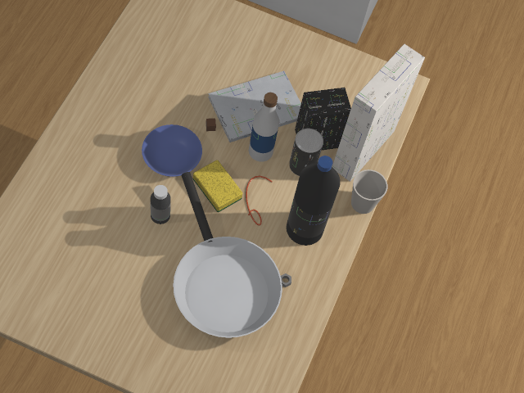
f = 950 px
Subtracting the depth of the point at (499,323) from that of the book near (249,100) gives -0.8 meters.
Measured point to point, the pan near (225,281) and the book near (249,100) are 0.5 meters apart.
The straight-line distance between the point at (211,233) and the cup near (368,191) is 0.4 meters.
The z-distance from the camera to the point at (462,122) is 3.5 meters.
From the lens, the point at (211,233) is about 2.1 meters away.
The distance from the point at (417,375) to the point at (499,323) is 0.3 meters.
